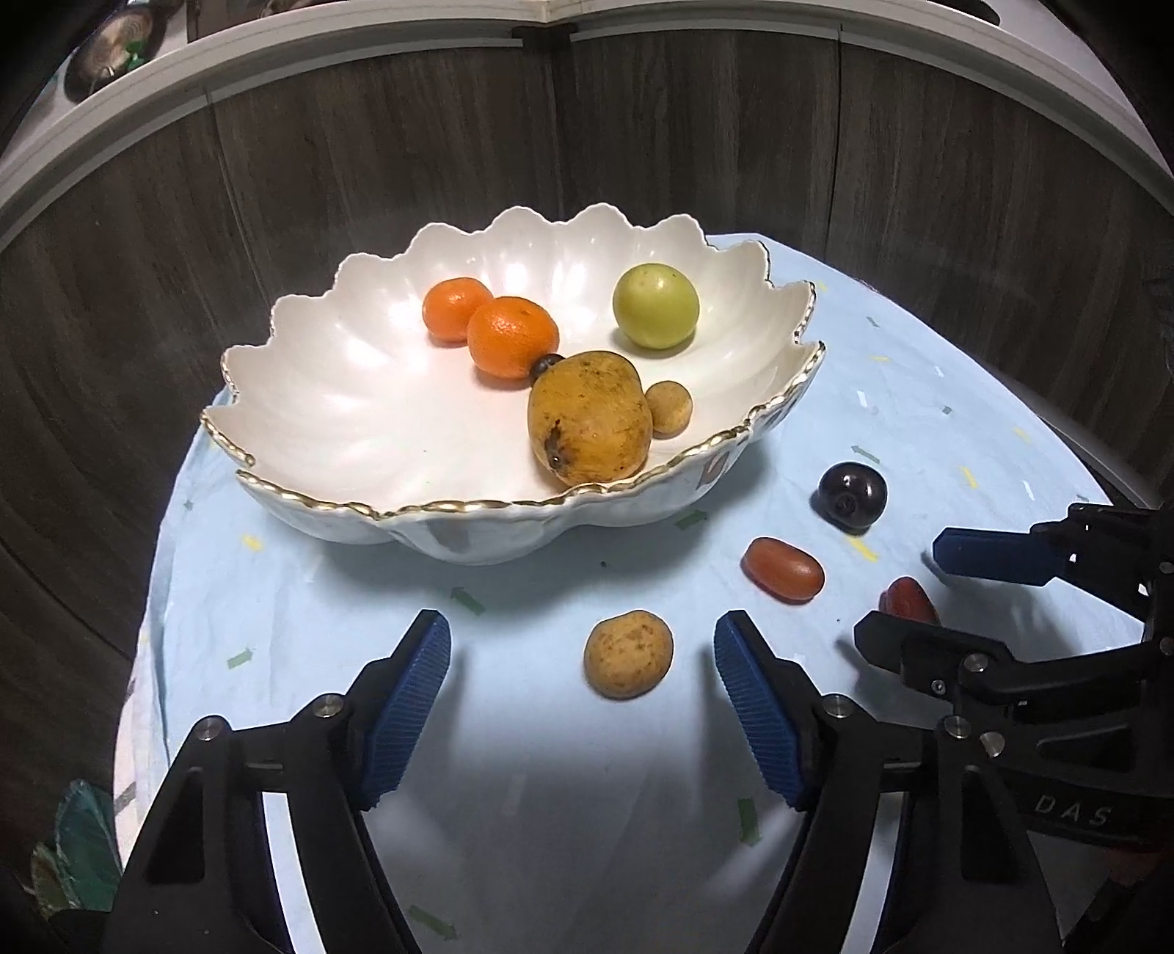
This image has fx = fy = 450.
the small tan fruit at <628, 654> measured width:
27 millimetres.
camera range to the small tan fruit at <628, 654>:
117 millimetres.
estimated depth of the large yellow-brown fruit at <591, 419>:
152 millimetres.
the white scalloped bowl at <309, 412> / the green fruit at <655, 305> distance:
186 millimetres.
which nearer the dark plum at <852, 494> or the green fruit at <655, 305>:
The dark plum.
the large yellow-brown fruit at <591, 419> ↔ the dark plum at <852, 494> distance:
104 millimetres.
